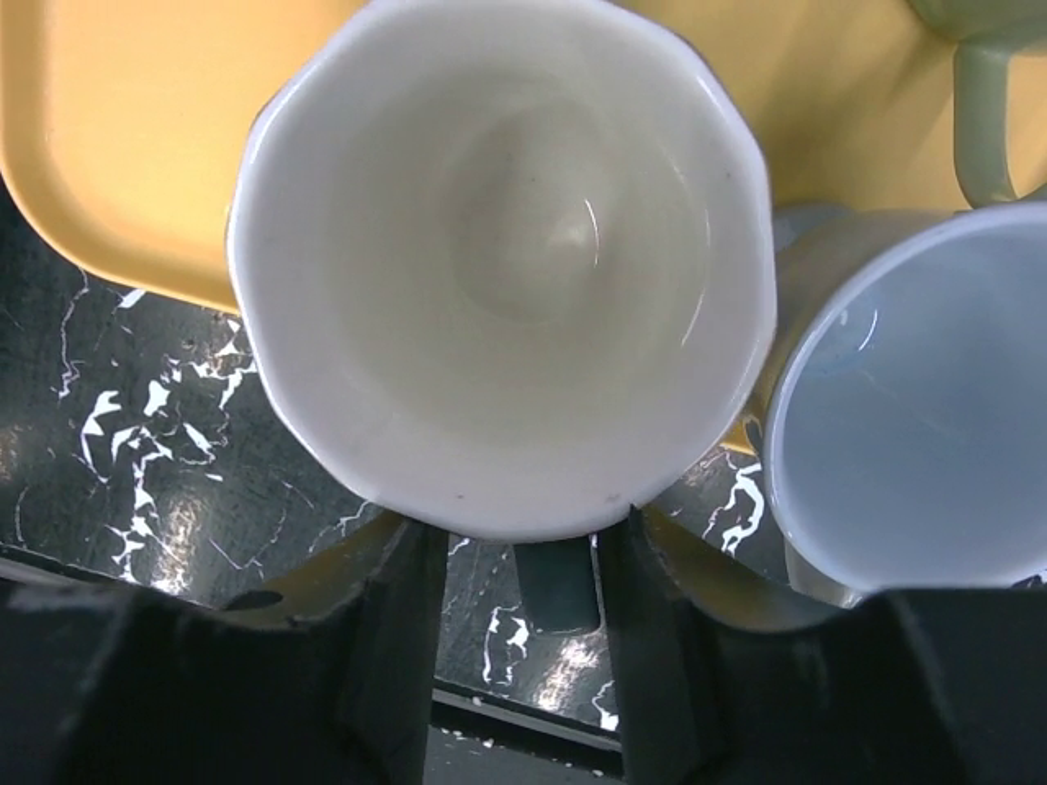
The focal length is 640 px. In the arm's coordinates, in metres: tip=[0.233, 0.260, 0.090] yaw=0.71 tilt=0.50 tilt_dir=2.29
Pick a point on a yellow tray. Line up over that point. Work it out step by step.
Yellow tray: pixel (133, 98)
Spot straight below the gripper: (522, 482)
Error right in the image ≈ -0.114 m
Error up in the image ≈ 0.089 m
Image right, in the arm's axes = (cos(yaw), sin(yaw)) = (cos(0.71), sin(0.71)) = (0.758, 0.652)
Image up, in the arm's axes = (-sin(yaw), cos(yaw)) = (-0.652, 0.758)
Move = error right × image right + error up × image up = -0.114 × (0.758, 0.652) + 0.089 × (-0.652, 0.758) = (-0.144, -0.007) m
Goal = tip + move = (0.233, 0.260) + (-0.144, -0.007) = (0.089, 0.253) m
Distance to move = √((-0.144)² + (-0.007)²) = 0.144 m
Lined up already (within 0.02 m)? 0.144 ≥ 0.02, so no
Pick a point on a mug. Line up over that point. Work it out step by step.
Mug: pixel (499, 252)
Spot straight below the gripper: (522, 482)
Error right in the image ≈ -0.006 m
Error up in the image ≈ 0.048 m
Image right, in the arm's axes = (cos(yaw), sin(yaw)) = (cos(0.71), sin(0.71)) = (0.758, 0.652)
Image up, in the arm's axes = (-sin(yaw), cos(yaw)) = (-0.652, 0.758)
Move = error right × image right + error up × image up = -0.006 × (0.758, 0.652) + 0.048 × (-0.652, 0.758) = (-0.036, 0.032) m
Goal = tip + move = (0.233, 0.260) + (-0.036, 0.032) = (0.197, 0.292) m
Distance to move = √((-0.036)² + 0.032²) = 0.048 m
Lined up already (within 0.02 m)? 0.048 ≥ 0.02, so no
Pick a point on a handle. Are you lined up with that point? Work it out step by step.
Handle: pixel (979, 66)
Spot straight below the gripper: (522, 482)
Error right in the image ≈ 0.122 m
Error up in the image ≈ 0.093 m
Image right, in the arm's axes = (cos(yaw), sin(yaw)) = (cos(0.71), sin(0.71)) = (0.758, 0.652)
Image up, in the arm's axes = (-sin(yaw), cos(yaw)) = (-0.652, 0.758)
Move = error right × image right + error up × image up = 0.122 × (0.758, 0.652) + 0.093 × (-0.652, 0.758) = (0.032, 0.150) m
Goal = tip + move = (0.233, 0.260) + (0.032, 0.150) = (0.265, 0.410) m
Distance to move = √(0.032² + 0.150²) = 0.153 m
Lined up (within 0.02 m)? 0.153 ≥ 0.02, so no
